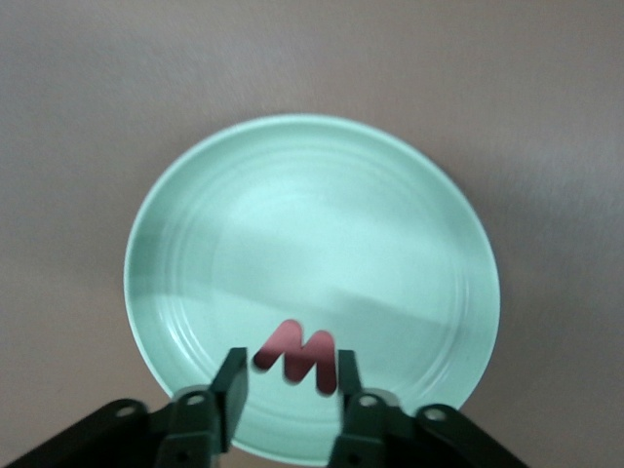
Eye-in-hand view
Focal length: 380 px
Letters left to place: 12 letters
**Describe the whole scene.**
A round, pale green plate sits on a plain brownish-grey surface. A reddish-pink piece shaped like a letter M is near the plate's lower edge, between the two black jaws of a gripper. Soft shadows fall across the plate and the surface.

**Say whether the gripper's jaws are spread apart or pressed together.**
Spread apart

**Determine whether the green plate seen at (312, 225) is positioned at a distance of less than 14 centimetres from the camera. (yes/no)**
no

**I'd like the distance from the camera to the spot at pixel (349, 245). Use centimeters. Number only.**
21.2

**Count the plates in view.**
There is one plate.

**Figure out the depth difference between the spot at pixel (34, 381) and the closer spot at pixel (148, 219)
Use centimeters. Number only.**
6.8

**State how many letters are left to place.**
12 letters

